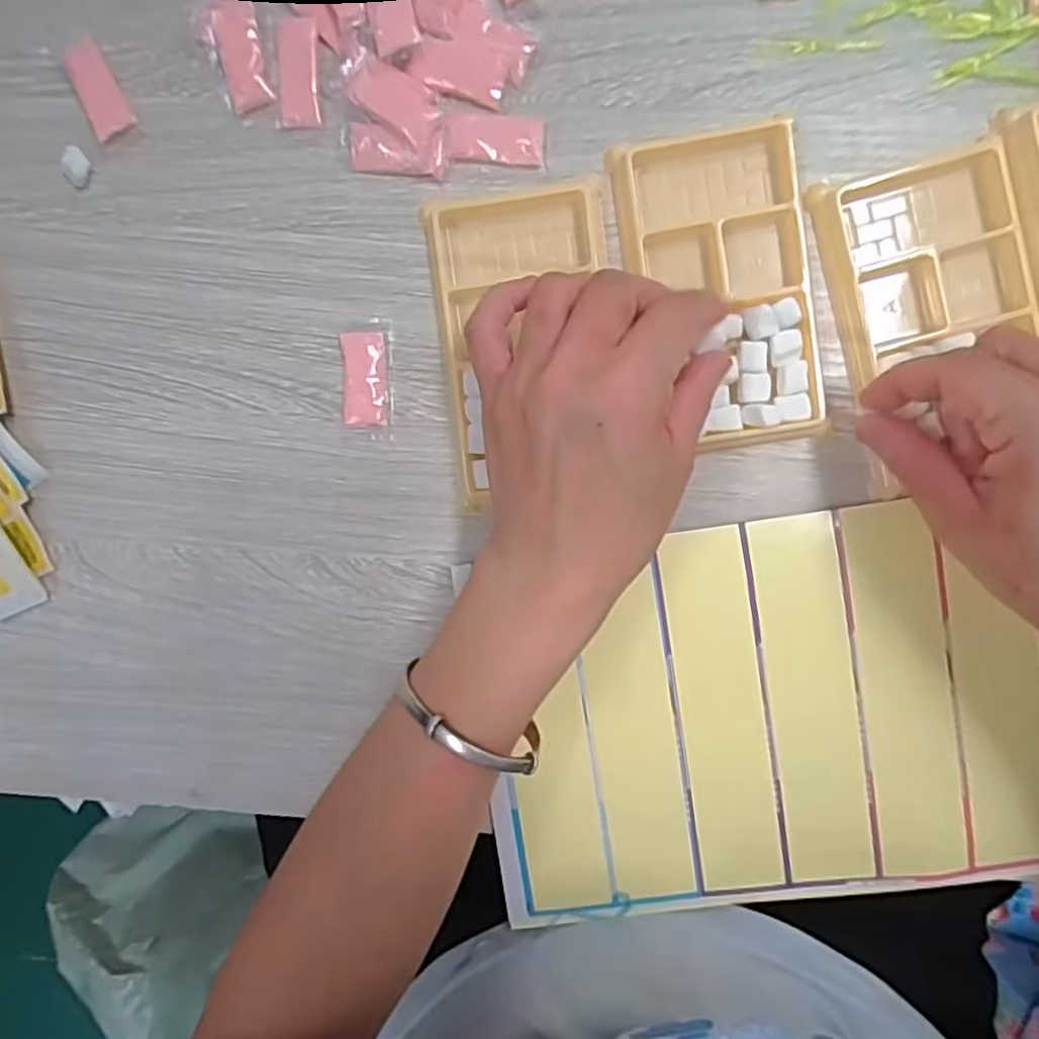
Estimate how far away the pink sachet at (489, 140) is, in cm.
31.0
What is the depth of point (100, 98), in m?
0.316
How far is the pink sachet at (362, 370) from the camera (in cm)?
32.3
